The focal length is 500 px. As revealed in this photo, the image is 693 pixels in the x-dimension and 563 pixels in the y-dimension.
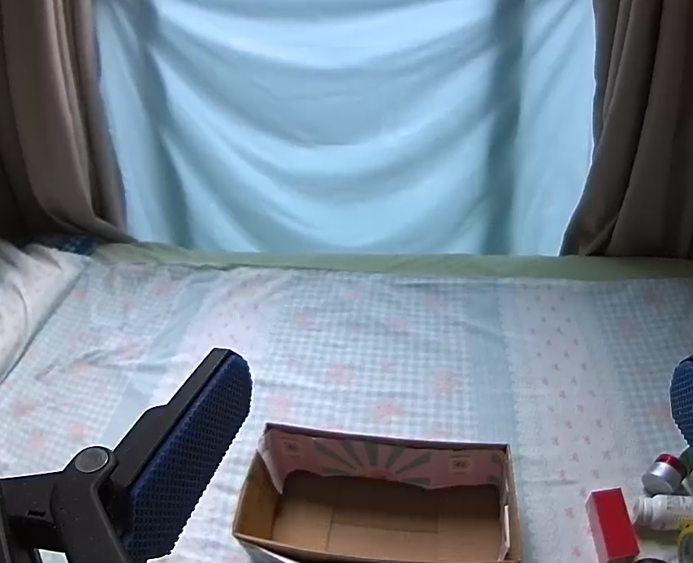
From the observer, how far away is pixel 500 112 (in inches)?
42.47

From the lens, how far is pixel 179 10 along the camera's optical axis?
1.084 metres

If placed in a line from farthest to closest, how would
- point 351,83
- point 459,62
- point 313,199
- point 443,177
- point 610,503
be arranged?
point 313,199
point 443,177
point 351,83
point 459,62
point 610,503

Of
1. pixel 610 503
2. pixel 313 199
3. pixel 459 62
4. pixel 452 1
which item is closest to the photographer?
pixel 610 503

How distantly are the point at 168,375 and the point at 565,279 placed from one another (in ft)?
2.621

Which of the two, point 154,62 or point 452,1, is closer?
point 452,1

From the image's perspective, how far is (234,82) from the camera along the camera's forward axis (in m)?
1.168

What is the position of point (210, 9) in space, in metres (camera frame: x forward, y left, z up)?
(1.073, 0.370, 0.641)

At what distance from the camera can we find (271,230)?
1383 mm

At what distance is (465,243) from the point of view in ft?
4.258

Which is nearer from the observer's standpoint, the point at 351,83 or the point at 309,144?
the point at 351,83

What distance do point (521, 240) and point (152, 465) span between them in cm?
128.6

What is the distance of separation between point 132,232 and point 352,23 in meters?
0.966

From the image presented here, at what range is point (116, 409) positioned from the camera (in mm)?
804

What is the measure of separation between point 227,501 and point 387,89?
920 mm

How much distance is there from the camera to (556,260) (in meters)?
1.016

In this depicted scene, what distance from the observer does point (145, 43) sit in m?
1.149

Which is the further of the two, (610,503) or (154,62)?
(154,62)

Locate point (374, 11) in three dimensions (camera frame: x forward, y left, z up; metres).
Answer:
(1.009, -0.042, 0.600)

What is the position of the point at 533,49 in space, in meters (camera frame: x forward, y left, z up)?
(0.976, -0.405, 0.521)

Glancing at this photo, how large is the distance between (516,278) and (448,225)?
0.333m

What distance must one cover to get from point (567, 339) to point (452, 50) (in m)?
0.680

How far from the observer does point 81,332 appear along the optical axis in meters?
0.973
